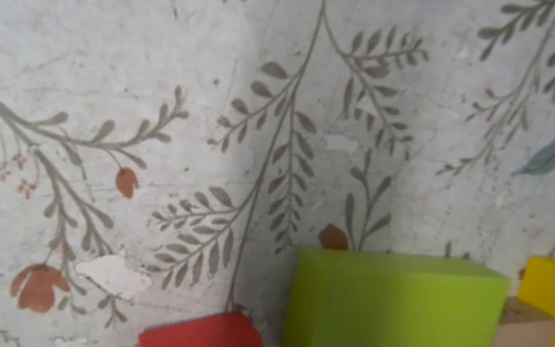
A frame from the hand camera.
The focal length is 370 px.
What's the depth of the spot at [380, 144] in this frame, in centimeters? Measured from the camera, the spot at [380, 144] is 11.2 cm away.
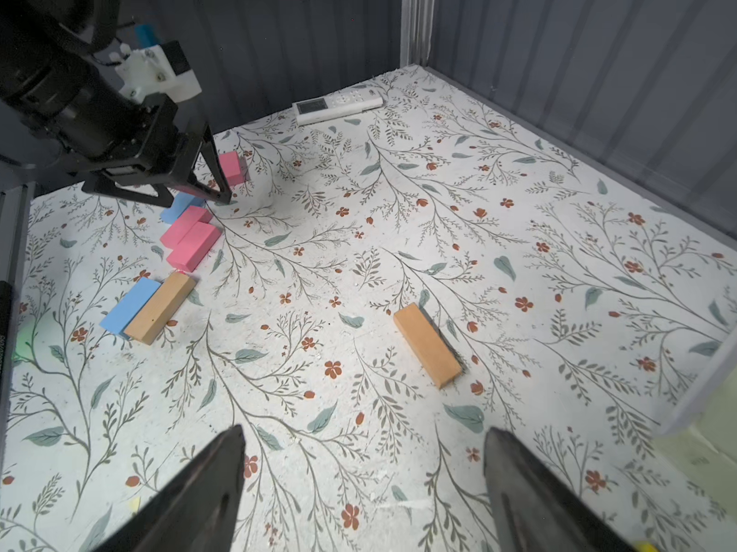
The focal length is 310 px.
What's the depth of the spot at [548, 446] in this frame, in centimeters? Measured from the camera, the spot at [548, 446] is 24.6 cm away.
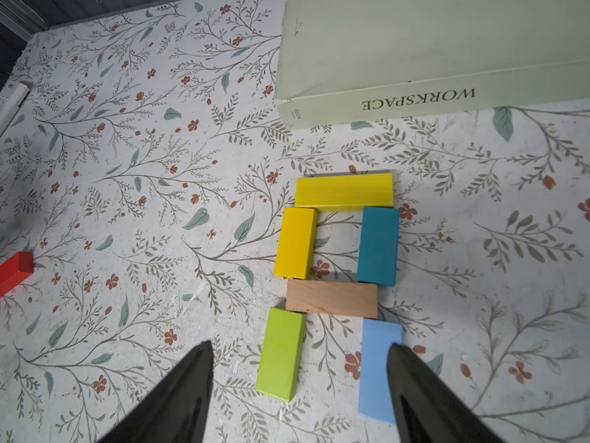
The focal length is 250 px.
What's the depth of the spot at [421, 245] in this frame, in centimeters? Measured from the camera, the spot at [421, 245] is 20.8 cm away.
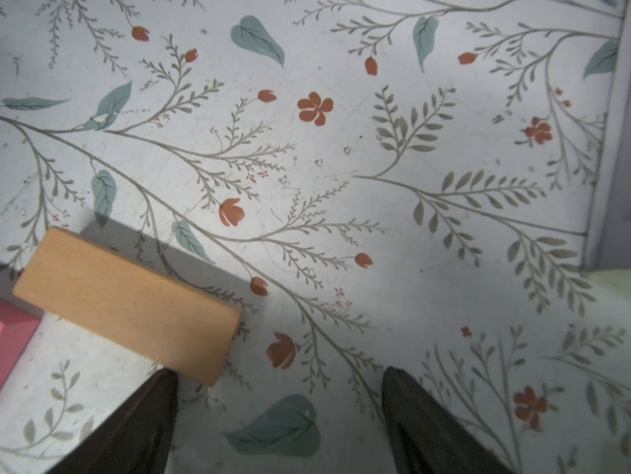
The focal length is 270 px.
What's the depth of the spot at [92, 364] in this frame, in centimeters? Measured from the camera, the spot at [92, 364] is 8.9 cm away.
